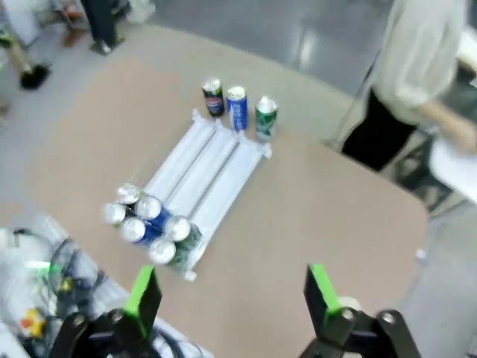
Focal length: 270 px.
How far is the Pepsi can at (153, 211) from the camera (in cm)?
51.8
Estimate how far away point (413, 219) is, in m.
0.608
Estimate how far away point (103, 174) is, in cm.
72.4
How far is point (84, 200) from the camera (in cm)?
70.1
